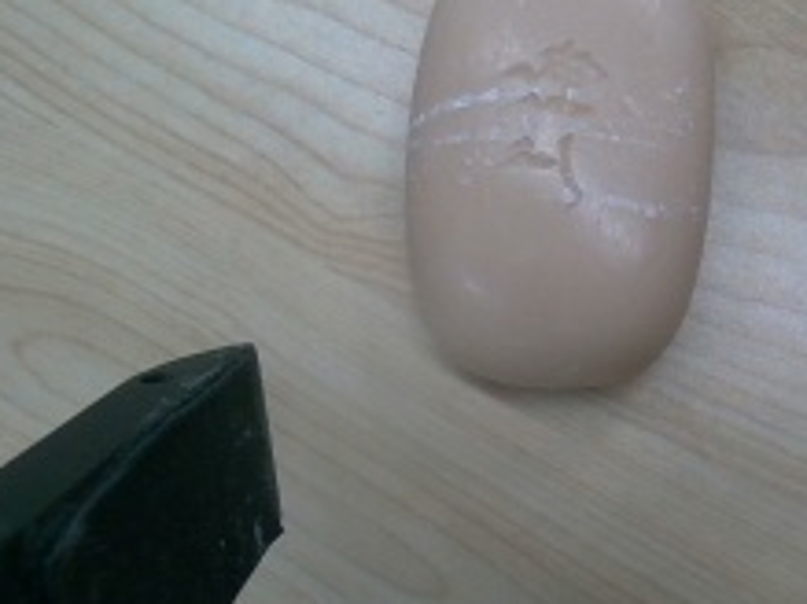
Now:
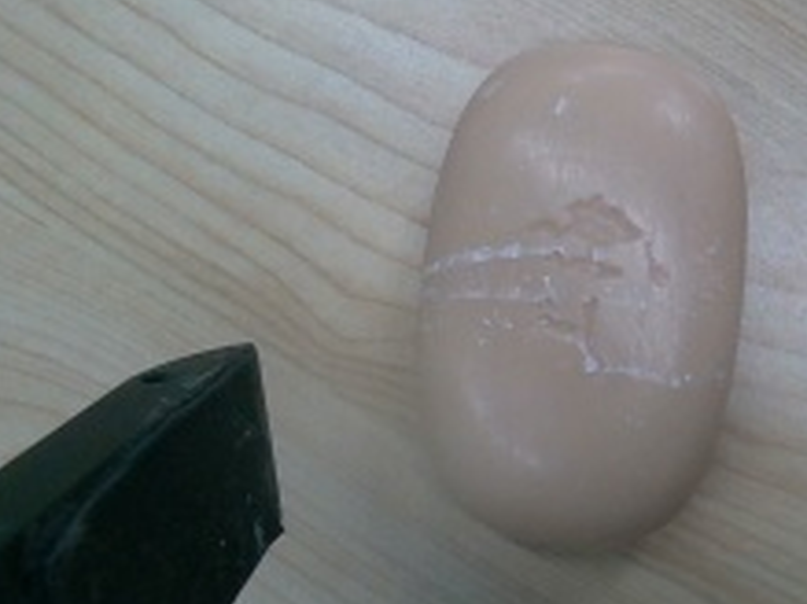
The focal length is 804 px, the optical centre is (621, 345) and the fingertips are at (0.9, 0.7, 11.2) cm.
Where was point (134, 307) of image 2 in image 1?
[138, 196]
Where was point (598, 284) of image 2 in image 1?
[572, 121]
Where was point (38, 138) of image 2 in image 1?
[48, 44]
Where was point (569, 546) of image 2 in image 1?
[556, 383]
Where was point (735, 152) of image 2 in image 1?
[698, 6]
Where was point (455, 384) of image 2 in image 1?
[440, 226]
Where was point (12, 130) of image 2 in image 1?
[24, 38]
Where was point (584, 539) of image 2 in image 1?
[569, 372]
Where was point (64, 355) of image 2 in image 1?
[71, 244]
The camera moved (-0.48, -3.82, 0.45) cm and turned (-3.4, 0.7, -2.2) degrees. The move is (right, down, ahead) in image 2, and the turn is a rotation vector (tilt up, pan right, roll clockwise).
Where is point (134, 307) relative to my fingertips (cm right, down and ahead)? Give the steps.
Match in image 1: (138, 196)
Lens distortion: small
With the camera's turn undone = (138, 196) rotated by (3.4, -0.7, 2.2) degrees = (125, 126)
Disparity in y = 126 − 307 = -181 px
Pixels from centre = 126 − 345 = -219 px
Depth = (focal length × move down − pixels from centre × move ahead) ÷ disparity = (804 × (-3.82) − (-219) × 0.45) ÷ (-181) = (-3071.28 − (-98.55)) ÷ (-181) = -2972.73 ÷ (-181) = 16.4 cm
Right of the camera = (x − centre x) × depth ÷ focal length = (134 − 621) × 16.4 ÷ 804 = -9.9 cm
Down from the camera = (y − centre y) × depth ÷ focal length = (307 − 345) × 16.4 ÷ 804 = -0.8 cm
Offset = (right, down, depth) − fingertips = (-9.9, -0.8, 16.4) − (0.9, 0.7, 11.2) = (-10.8, -1.5, 5.2) cm
Would the fingertips close on that exact spot? no
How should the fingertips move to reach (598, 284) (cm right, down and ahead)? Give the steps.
Match in image 1: (572, 121)
Lens distortion: small
With the camera's turn undone = (572, 121) rotated by (3.4, -0.7, 2.2) degrees = (571, 67)
Disparity in y = 67 − 284 = -217 px
Pixels from centre = 67 − 345 = -278 px
Depth = (focal length × move down − pixels from centre × move ahead) ÷ disparity = (804 × (-3.82) − (-278) × 0.45) ÷ (-217) = (-3071.28 − (-125.1)) ÷ (-217) = -2946.18 ÷ (-217) = 13.6 cm
Right of the camera = (x − centre x) × depth ÷ focal length = (598 − 621) × 13.6 ÷ 804 = -0.4 cm
Down from the camera = (y − centre y) × depth ÷ focal length = (284 − 345) × 13.6 ÷ 804 = -1.0 cm
Offset = (right, down, depth) − fingertips = (-0.4, -1.0, 13.6) − (0.9, 0.7, 11.2) = (-1.3, -1.7, 2.4) cm
Would the fingertips close on that exact spot? no
